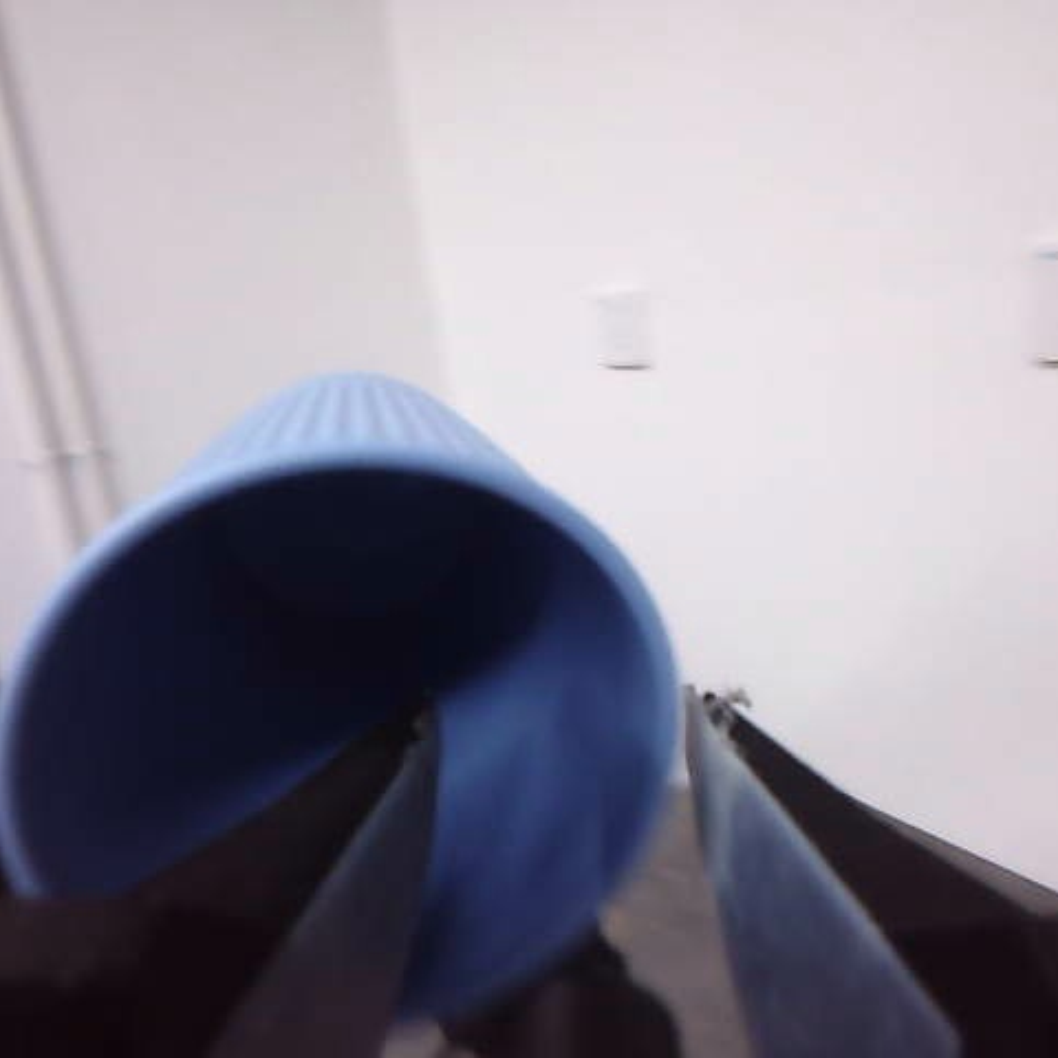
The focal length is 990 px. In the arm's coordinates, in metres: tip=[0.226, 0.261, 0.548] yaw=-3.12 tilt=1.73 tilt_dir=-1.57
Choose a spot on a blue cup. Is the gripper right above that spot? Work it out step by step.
Blue cup: pixel (333, 662)
Where the gripper would land: (578, 717)
Gap right in the image ≈ -0.046 m
Gap up in the image ≈ 0.051 m
Image right, in the arm's axes = (cos(yaw), sin(yaw)) = (cos(-3.12), sin(-3.12)) = (-1.000, -0.022)
Image up, in the arm's axes = (-sin(yaw), cos(yaw)) = (0.022, -1.000)
Move = gap right × image right + gap up × image up = -0.046 × (-1.000, -0.022) + 0.051 × (0.022, -1.000) = (0.047, -0.050) m
Goal = tip + move = (0.226, 0.261) + (0.047, -0.050) = (0.273, 0.211) m
Length of the move = √(0.047² + (-0.050)²) = 0.069 m
Lined up (within 0.02 m)? 0.069 ≥ 0.02, so no
